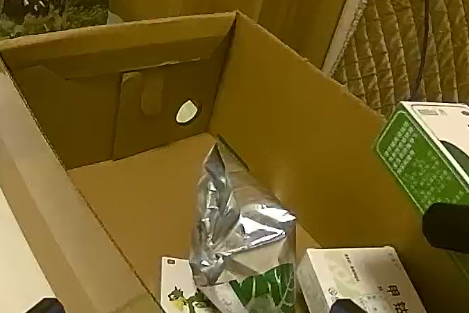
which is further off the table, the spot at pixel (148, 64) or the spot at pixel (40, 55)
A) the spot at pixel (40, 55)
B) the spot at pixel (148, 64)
A
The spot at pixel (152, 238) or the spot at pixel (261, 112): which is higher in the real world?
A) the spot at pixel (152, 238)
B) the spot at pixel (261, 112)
B
